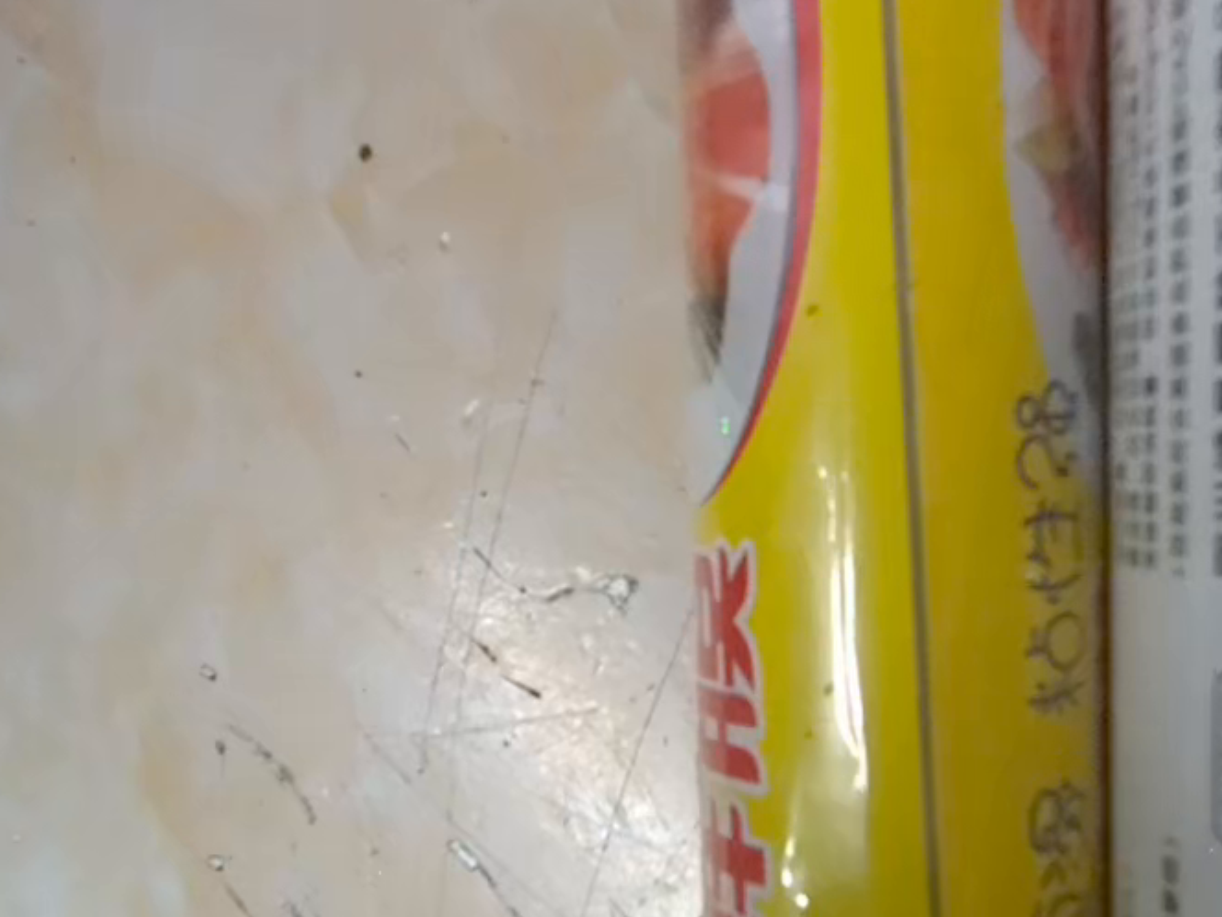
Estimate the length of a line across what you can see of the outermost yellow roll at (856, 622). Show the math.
Real size ≈ 3.6 cm
Edges: (698, 627), (1101, 616)
Size in pixels = sqrt((1101 - 698)^2 + (627 - 616)^2) = 403 px
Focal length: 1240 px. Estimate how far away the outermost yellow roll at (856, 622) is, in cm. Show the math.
Depth = focal length * real size / size in pixels = 1240 * 3.6 / 403 = 11.1 cm
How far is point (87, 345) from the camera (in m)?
0.17
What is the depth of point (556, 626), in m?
0.16
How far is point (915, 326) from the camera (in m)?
0.10
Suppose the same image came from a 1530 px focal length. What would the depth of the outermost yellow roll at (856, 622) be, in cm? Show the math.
Depth = focal length * real size / size in pixels = 1530 * 3.6 / 403 = 13.7 cm
